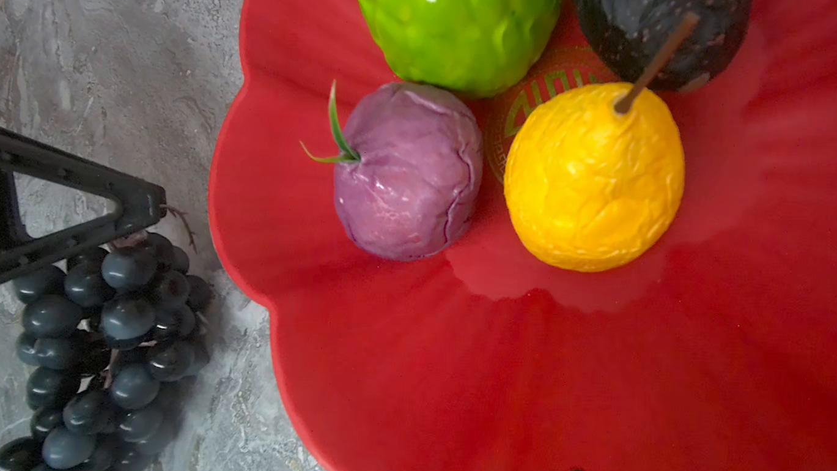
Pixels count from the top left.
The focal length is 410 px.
range to the yellow fruit at x=594, y=166	9.6 cm.
width across the purple fruit at x=411, y=137	4.8 cm.
the yellow fruit at x=594, y=166 width estimate	4.8 cm.
